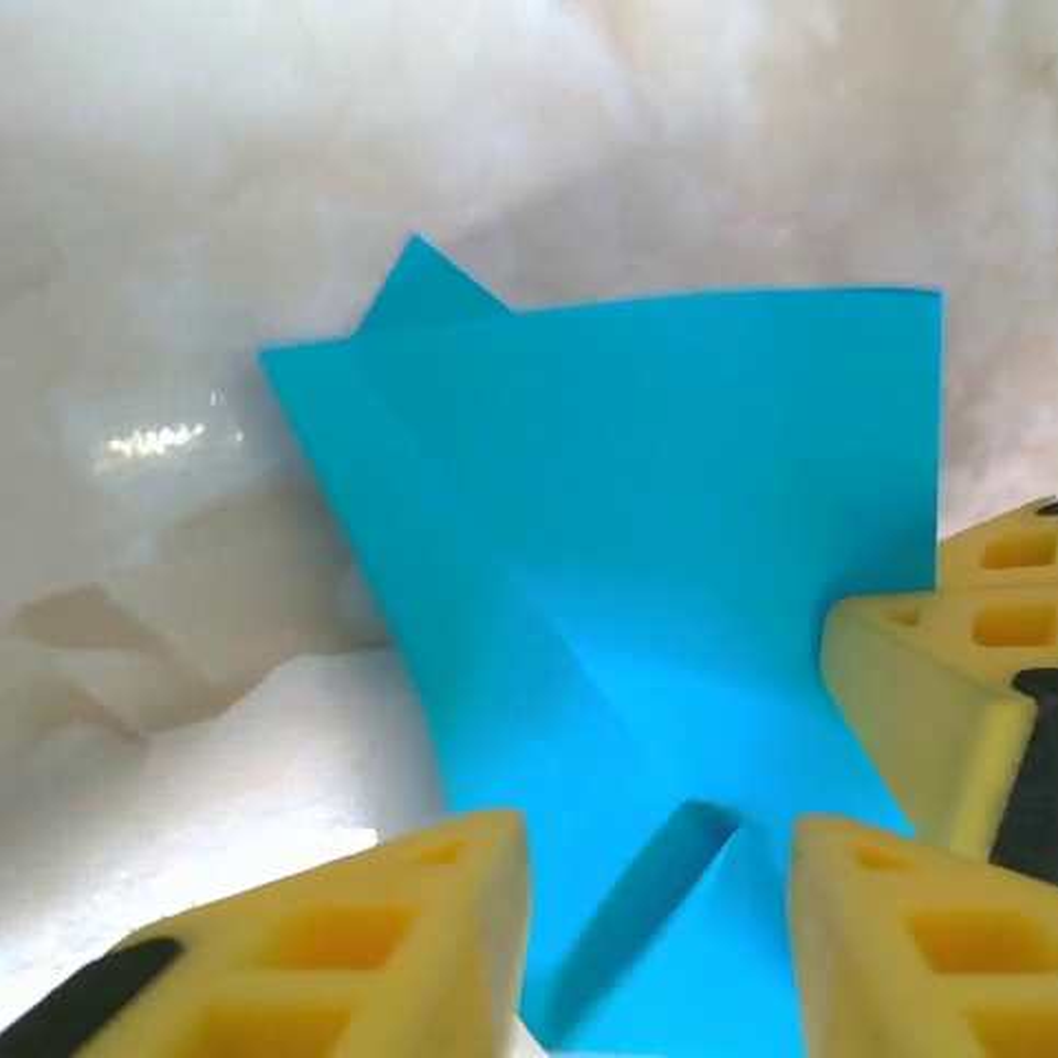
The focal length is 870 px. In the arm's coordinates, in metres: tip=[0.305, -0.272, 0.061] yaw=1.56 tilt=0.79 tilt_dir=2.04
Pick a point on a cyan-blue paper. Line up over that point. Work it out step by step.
Cyan-blue paper: pixel (611, 508)
Spot straight below the gripper: (455, 741)
Error right in the picture: about 0.018 m
Error up in the picture: about 0.034 m
Picture right, in the arm's axes = (cos(yaw), sin(yaw)) = (cos(1.56), sin(1.56)) = (0.011, 1.000)
Picture up, in the arm's axes = (-sin(yaw), cos(yaw)) = (-1.000, 0.011)
Move = error right * picture right + error up * picture up = 0.018 * (0.011, 1.000) + 0.034 * (-1.000, 0.011) = (-0.034, 0.018) m
Target = tip + move = (0.305, -0.272) + (-0.034, 0.018) = (0.271, -0.254) m
Distance to move = sqrt((-0.034)^2 + 0.018^2) = 0.038 m
Lined up before the move (within 0.02 m)? 0.038 >= 0.02, so no
